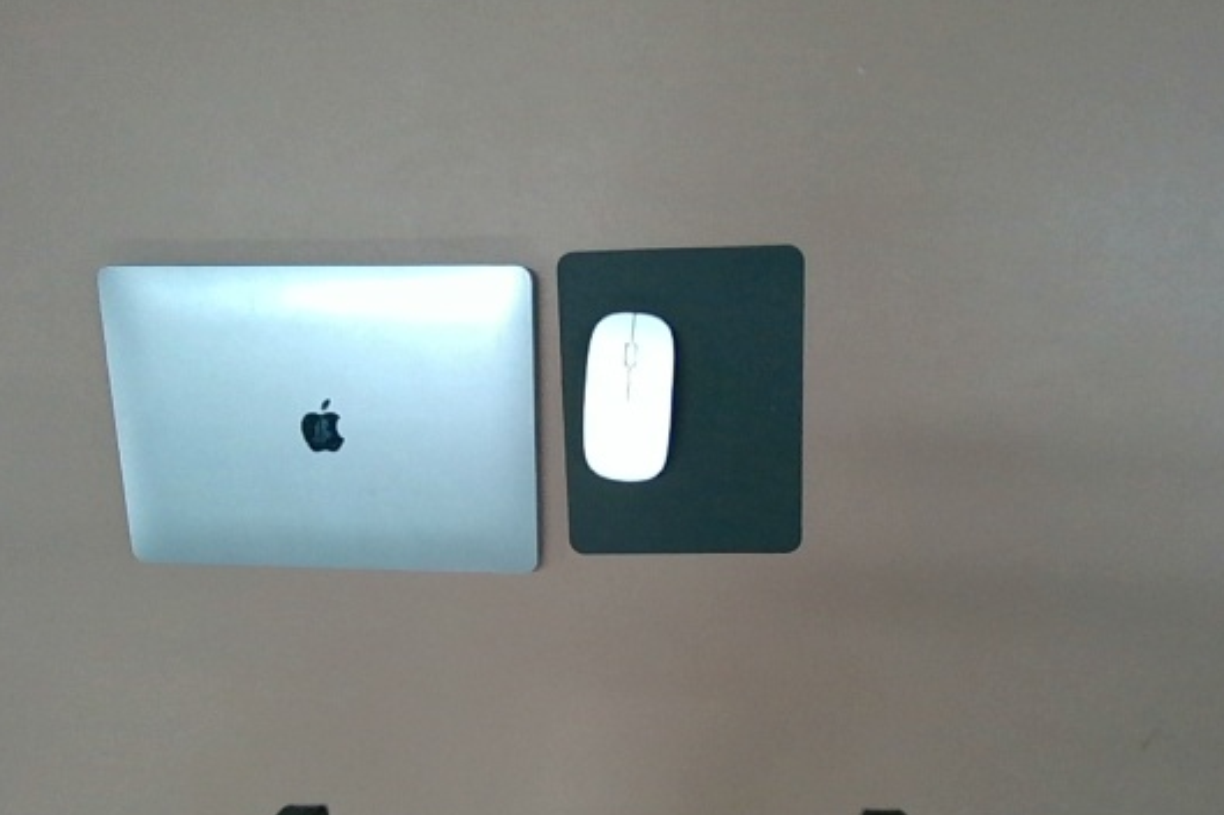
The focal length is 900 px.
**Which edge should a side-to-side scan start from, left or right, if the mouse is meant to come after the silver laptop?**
left

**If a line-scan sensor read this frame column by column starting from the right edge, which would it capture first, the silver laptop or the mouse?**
the mouse

